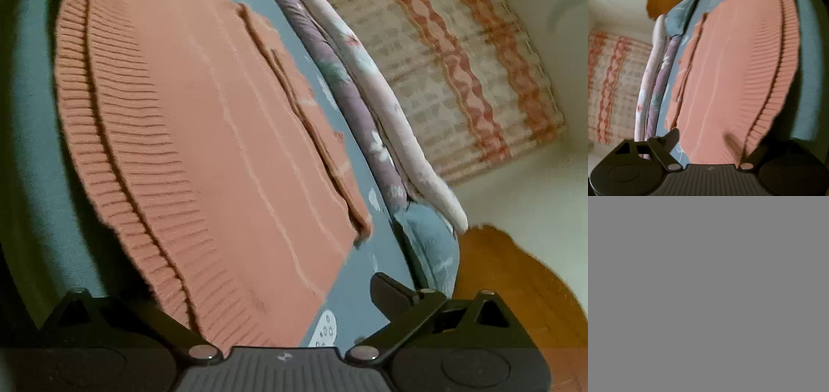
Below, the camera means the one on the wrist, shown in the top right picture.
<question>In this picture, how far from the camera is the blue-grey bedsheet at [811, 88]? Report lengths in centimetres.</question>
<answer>~7.7 centimetres</answer>
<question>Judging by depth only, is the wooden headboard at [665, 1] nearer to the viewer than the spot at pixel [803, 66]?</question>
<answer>No</answer>
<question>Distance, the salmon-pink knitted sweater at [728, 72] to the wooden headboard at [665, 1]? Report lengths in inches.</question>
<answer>~54.7 inches</answer>
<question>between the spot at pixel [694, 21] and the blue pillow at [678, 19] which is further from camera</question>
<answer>The blue pillow at [678, 19]</answer>
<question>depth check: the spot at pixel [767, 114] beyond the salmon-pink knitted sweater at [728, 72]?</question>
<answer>No</answer>
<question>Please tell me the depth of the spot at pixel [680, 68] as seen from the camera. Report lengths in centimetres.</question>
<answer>~50.7 centimetres</answer>
